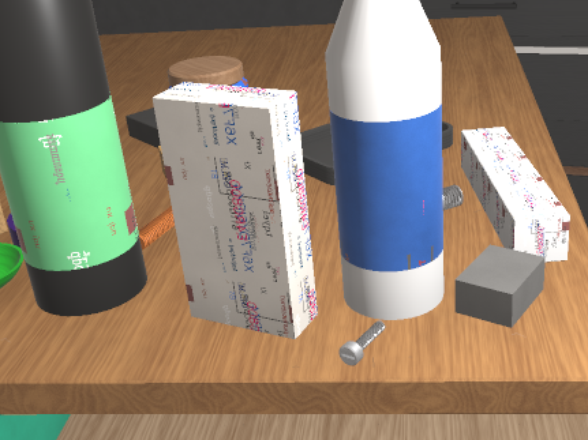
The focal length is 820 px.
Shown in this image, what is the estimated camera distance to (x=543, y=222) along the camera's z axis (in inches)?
24.51

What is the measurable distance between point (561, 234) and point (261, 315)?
24.2 cm

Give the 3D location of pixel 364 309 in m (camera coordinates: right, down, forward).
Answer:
(0.052, 0.065, 0.592)

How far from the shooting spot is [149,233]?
0.708 metres

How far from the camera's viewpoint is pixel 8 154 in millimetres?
584

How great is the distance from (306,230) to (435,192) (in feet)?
0.305

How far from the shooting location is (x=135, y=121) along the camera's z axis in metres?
0.973

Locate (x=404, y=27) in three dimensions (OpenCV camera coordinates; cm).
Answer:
(6.8, -11.9, 50.6)

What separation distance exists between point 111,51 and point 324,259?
85.6 centimetres

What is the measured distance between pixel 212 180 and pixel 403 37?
155 mm

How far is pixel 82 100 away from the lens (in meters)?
0.576

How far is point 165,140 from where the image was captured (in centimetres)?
55.4

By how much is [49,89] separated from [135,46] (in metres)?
0.885

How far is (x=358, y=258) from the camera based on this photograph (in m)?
0.576

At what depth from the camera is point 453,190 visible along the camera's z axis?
2.363 feet

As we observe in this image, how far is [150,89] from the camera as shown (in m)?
1.176

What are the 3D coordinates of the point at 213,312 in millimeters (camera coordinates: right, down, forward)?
(-58, 68, 603)
